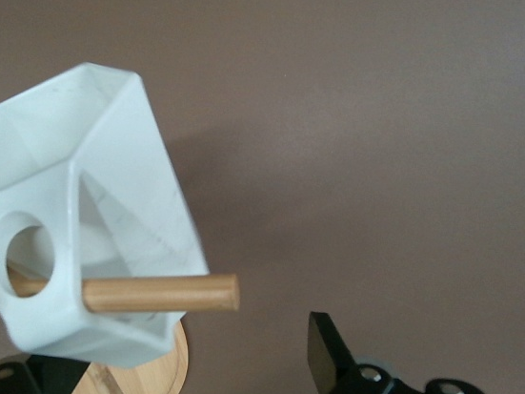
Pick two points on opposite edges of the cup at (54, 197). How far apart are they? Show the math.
True size ≈ 9.9 cm
Edges: (17, 94), (115, 364)
Apparent size = √((115 - 17)² + (364 - 94)²) = 287 px
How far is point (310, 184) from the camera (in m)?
0.414
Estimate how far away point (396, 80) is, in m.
0.446
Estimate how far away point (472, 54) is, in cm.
47.1
